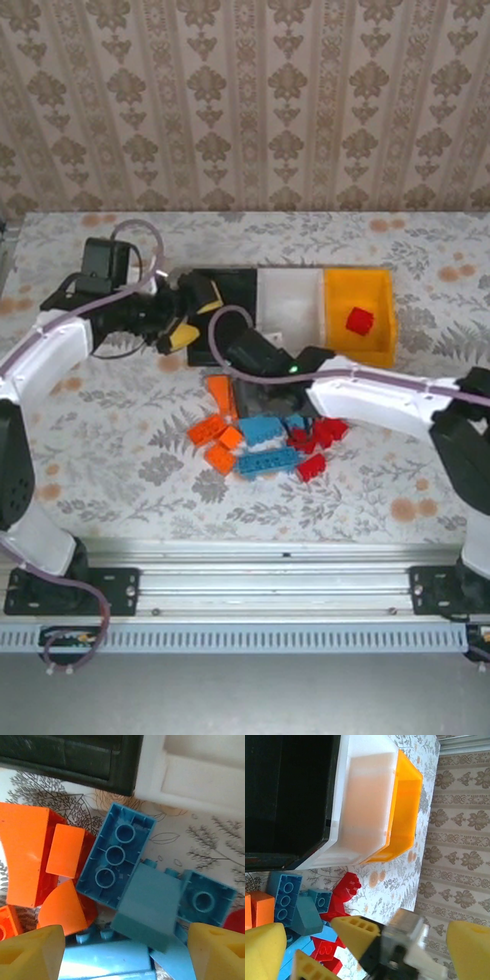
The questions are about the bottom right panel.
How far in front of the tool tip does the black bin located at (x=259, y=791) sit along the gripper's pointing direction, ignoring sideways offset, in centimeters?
about 14.5 cm
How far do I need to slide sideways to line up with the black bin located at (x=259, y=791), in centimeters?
11.0 cm left
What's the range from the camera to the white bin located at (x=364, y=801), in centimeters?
about 30.4 cm
